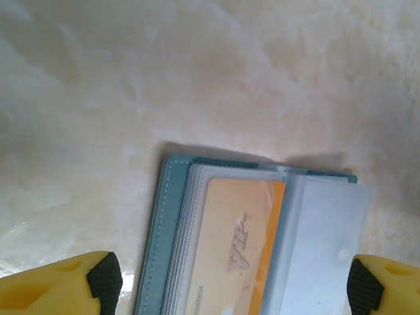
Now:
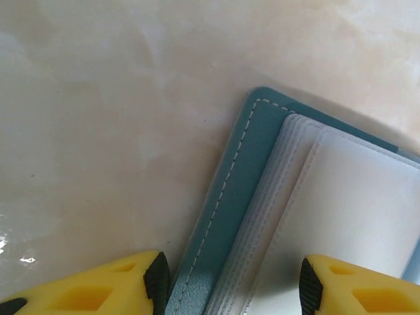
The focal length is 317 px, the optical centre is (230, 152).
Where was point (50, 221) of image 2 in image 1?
[64, 196]
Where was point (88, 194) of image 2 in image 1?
[90, 179]
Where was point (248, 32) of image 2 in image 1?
[189, 85]
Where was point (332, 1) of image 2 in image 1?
[234, 71]
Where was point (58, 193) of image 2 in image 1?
[71, 177]
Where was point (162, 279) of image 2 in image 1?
on the gripper
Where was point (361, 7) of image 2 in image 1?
[250, 75]
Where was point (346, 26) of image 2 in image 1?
[242, 85]
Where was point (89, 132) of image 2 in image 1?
[95, 140]
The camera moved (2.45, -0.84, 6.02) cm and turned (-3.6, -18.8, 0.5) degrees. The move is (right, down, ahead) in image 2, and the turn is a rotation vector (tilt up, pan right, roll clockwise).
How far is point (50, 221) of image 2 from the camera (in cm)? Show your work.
Match in image 1: (64, 196)
Lens distortion: small
Corrected for the turn = (64, 196) rotated by (3.6, 18.8, -0.5) degrees = (182, 173)
Disparity in x = 182 - 50 = 132 px
Pixels from centre = 182 - 230 = -48 px
Depth = (focal length * move right - pixels from centre * move ahead) / disparity = (317 * 2.45 - (-48) * 6.02) / 132 = (776.65 - (-288.96)) / 132 = 1065.61 / 132 = 8.1 cm
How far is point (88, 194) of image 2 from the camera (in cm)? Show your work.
Match in image 1: (90, 179)
Lens distortion: small
Corrected for the turn = (90, 179) rotated by (3.6, 18.8, -0.5) degrees = (203, 158)
Disparity in x = 203 - 88 = 115 px
Pixels from centre = 203 - 230 = -27 px
Depth = (focal length * move right - pixels from centre * move ahead) / disparity = (317 * 2.45 - (-27) * 6.02) / 115 = (776.65 - (-162.54)) / 115 = 939.19 / 115 = 8.2 cm
